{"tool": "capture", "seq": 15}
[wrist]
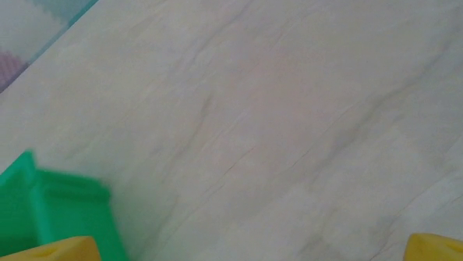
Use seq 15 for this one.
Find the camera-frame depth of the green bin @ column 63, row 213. About 9.5 inches.
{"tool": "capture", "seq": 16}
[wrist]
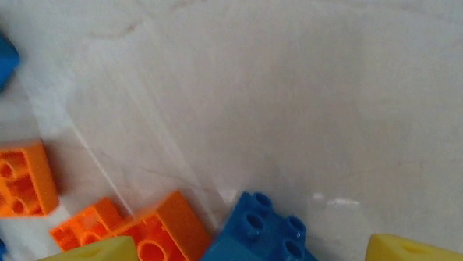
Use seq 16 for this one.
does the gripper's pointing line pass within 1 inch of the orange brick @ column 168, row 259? no
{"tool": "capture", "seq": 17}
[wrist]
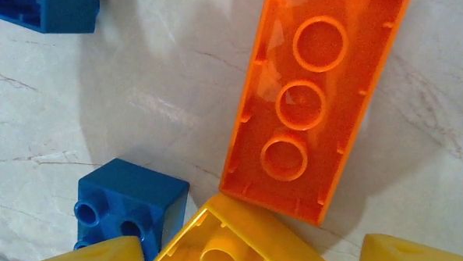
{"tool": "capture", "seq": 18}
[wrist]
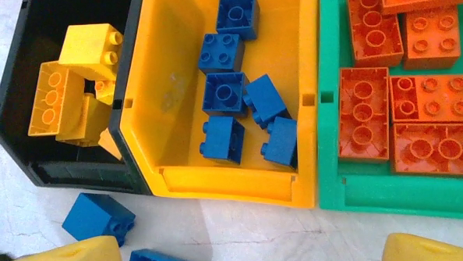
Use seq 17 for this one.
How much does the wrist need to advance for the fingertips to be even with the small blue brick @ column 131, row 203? Approx. 0.4 inches.
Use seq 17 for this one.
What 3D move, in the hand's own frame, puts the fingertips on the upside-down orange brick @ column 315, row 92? You'd move 0.7 inches to the right, 1.8 inches up and 0.4 inches forward.
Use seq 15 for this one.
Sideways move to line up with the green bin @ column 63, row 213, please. Should be 5.8 inches to the left.
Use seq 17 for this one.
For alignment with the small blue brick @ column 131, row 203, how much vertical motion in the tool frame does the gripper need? You need 0.4 inches up.
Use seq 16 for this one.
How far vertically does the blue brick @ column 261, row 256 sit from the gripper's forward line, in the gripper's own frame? Just 0.3 inches down.
